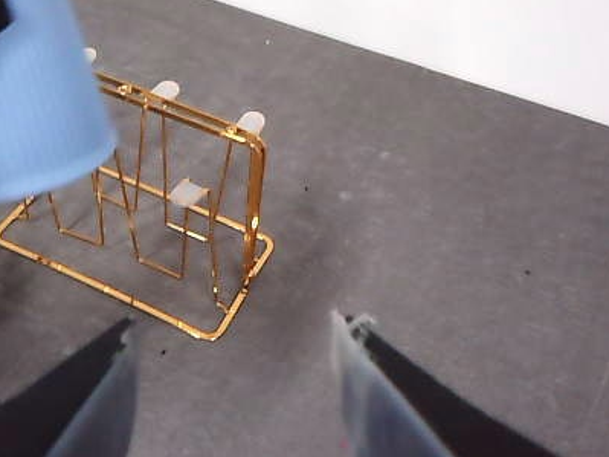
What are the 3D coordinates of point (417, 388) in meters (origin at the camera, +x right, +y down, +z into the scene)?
(0.016, 0.023, 0.104)

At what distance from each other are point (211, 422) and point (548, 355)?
0.289 metres

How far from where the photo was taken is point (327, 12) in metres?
0.881

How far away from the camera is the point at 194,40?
841 mm

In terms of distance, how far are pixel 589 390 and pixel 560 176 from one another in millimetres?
262

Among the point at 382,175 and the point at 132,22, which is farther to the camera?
the point at 132,22

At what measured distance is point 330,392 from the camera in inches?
21.46

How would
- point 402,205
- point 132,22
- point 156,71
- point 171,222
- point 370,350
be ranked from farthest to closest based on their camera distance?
1. point 132,22
2. point 156,71
3. point 402,205
4. point 171,222
5. point 370,350

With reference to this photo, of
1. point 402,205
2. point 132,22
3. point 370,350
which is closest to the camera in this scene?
point 370,350

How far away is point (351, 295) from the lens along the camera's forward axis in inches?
24.08

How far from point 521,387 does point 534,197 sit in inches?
9.18

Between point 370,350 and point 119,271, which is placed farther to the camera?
point 119,271

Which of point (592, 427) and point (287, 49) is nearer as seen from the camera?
point (592, 427)

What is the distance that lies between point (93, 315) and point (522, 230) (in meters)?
0.418

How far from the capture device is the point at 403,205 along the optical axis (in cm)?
69.9

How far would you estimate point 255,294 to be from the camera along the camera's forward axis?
596 mm

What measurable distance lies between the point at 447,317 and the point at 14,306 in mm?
365

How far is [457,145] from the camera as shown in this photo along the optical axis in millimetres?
773

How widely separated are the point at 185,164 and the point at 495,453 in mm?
625

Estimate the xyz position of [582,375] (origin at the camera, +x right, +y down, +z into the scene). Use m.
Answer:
(0.227, 0.120, 0.593)

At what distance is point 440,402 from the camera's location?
100 mm

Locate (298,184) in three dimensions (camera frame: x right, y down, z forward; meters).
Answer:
(-0.006, -0.045, 0.696)

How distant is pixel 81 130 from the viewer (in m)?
0.274
